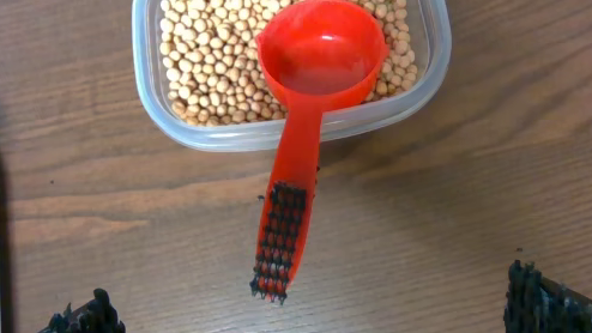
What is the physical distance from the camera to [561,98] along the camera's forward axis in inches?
10.09

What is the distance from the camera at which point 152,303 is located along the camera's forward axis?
0.248 meters

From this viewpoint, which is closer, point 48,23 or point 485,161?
point 485,161

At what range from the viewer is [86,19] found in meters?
0.294

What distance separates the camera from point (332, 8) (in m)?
0.213

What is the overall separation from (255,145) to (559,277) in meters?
0.202

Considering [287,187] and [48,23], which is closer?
[287,187]

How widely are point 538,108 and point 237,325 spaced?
242 millimetres

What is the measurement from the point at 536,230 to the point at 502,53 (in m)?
0.121

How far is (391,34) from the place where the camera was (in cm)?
21.9

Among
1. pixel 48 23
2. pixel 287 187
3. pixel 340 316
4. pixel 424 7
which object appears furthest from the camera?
pixel 48 23

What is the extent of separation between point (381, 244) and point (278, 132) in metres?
0.107

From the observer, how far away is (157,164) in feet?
0.875

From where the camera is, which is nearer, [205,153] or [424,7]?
[424,7]

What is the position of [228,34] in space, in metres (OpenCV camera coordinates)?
(-0.038, -0.074, 0.222)

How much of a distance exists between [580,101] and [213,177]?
249 mm

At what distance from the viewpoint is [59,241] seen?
0.261m

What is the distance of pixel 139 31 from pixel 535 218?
258mm

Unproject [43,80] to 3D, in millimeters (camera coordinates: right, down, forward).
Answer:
(-184, -63, 286)

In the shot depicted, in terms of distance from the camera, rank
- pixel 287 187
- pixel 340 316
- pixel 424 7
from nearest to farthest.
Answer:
pixel 287 187, pixel 424 7, pixel 340 316

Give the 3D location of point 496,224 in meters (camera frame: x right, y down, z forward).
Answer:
(0.127, 0.037, 0.243)

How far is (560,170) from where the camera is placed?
24.7 cm

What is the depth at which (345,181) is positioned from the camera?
25.5 cm
